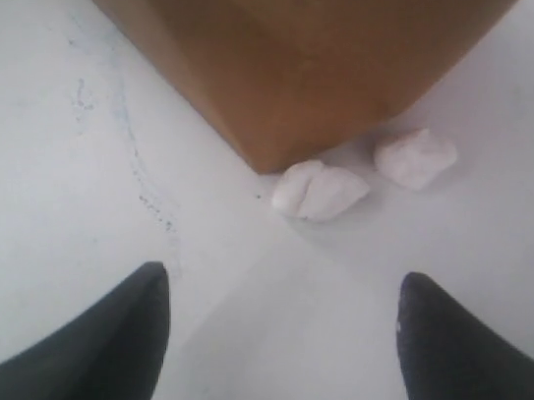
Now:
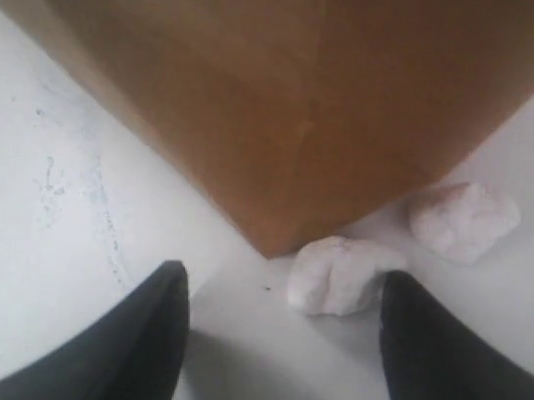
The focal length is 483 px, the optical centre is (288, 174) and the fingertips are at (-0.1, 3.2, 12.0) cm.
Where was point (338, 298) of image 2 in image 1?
[314, 206]
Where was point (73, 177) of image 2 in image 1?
[100, 97]
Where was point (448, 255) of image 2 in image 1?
[402, 182]
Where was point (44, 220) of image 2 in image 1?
[77, 129]
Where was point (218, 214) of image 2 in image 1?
[219, 136]
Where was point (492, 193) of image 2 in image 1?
[436, 135]
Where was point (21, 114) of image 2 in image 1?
[56, 43]
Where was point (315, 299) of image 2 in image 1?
[297, 206]
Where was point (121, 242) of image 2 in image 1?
[140, 150]
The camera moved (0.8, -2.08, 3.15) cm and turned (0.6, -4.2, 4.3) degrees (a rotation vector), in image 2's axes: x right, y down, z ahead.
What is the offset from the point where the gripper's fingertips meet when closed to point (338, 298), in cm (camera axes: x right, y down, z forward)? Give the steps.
In image 1: (314, 206)
Lens distortion: small
With the camera's turn undone = (314, 206) rotated by (-0.6, 4.2, -4.3) degrees = (352, 208)
Disparity in y = 208 - 298 = -90 px
Pixels from centre = 208 - 174 = 34 px
Depth = (focal length · move down - pixels from centre · move ahead) / disparity = (483 · (-2.08) - 34 · 3.15) / (-90) = (-1004.64 - 107.1) / (-90) = -1111.74 / (-90) = 12.4 cm
Right of the camera = (x - centre x) · depth / focal length = (338 - 288) · 12.4 / 483 = 1.3 cm
Down from the camera = (y - centre y) · depth / focal length = (298 - 174) · 12.4 / 483 = 3.2 cm
From the fingertips = (right, down, depth) - fingertips = (1.3, 3.2, 12.4) - (-0.1, 3.2, 12.0) = (1.4, 0.0, 0.4) cm
If I closed now, would that point be between the fingertips? yes
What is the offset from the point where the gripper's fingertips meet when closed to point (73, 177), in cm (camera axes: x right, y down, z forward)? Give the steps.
In image 1: (100, 97)
Lens distortion: small
With the camera's turn undone = (100, 97) rotated by (-0.6, 4.2, -4.3) degrees = (135, 117)
Disparity in x = 135 - 73 = 62 px
Pixels from centre = 135 - 288 = -153 px
Depth = (focal length · move right - pixels from centre · move ahead) / disparity = (483 · 0.8 - (-153) · 3.15) / 62 = (386.4 - (-481.95)) / 62 = 868.35 / 62 = 14.0 cm
Right of the camera = (x - centre x) · depth / focal length = (73 - 288) · 14.0 / 483 = -6.2 cm
Down from the camera = (y - centre y) · depth / focal length = (177 - 174) · 14.0 / 483 = 0.1 cm
From the fingertips = (right, down, depth) - fingertips = (-6.2, 0.1, 14.0) - (-0.1, 3.2, 12.0) = (-6.1, -3.1, 2.0) cm
If I closed now, would that point be between the fingertips? no
